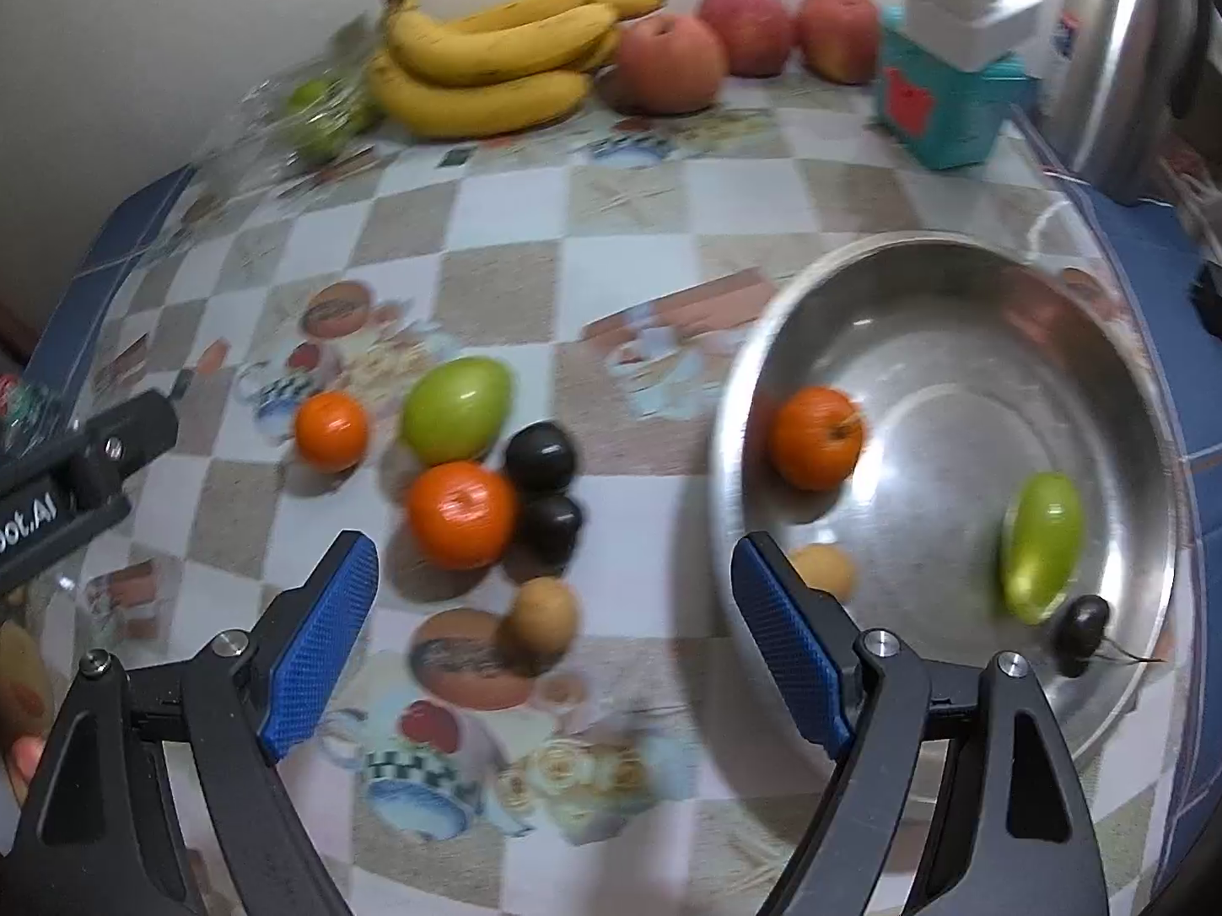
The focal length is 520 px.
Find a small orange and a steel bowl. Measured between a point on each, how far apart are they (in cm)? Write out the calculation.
Small orange: pixel (461, 506), depth ≈ 17.5 cm
Steel bowl: pixel (982, 377), depth ≈ 17.5 cm
Difference in the image plane ≈ 23.2 cm
Depth difference = 17.5 − 17.5 = 0.0 cm
Total distance = √(difference in the image plane² + depth difference²) = √(23.2² + 0.0²) = 23.2 cm
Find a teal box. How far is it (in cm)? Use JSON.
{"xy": [944, 114], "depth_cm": 19.7}
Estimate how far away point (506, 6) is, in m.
0.295
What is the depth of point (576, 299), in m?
0.240
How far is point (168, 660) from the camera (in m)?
0.200
